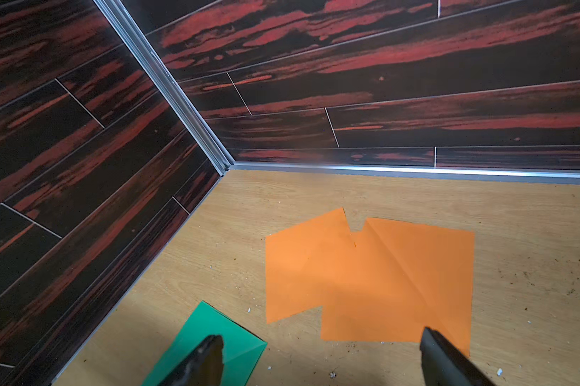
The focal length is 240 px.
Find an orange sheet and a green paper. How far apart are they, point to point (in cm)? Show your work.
Orange sheet: at (388, 277), depth ~ 40.0 cm
Green paper: at (242, 351), depth ~ 40.3 cm
Gap across the image ~ 27.4 cm
Depth gap = 40.3 - 40.0 = 0.3 cm
Straight-line distance = sqrt(gap across the image**2 + depth gap**2) = sqrt(27.4**2 + 0.3**2) = 27.4 cm
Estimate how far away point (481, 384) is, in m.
0.067
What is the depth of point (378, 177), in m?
0.555
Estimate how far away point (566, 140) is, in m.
0.400
